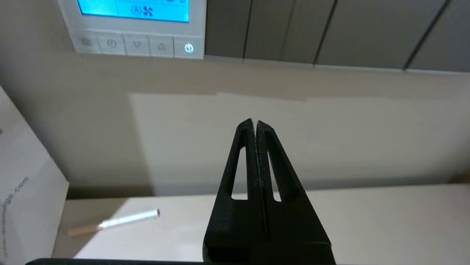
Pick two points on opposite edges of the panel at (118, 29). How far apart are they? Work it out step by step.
Real size ≈ 8.6 cm
Opposite edges: (67, 29), (205, 29)
Size in pixels = 205 - 67 = 138 px
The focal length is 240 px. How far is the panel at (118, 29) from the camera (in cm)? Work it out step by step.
Distance = focal length · real size / size in pixels = 240 · 8.6 / 138 = 15.0 cm
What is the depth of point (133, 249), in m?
0.237
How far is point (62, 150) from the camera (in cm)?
24.3
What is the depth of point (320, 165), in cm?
31.7
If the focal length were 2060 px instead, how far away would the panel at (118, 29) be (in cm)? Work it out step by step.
Distance = focal length · real size / size in pixels = 2060 · 8.6 / 138 = 128.4 cm
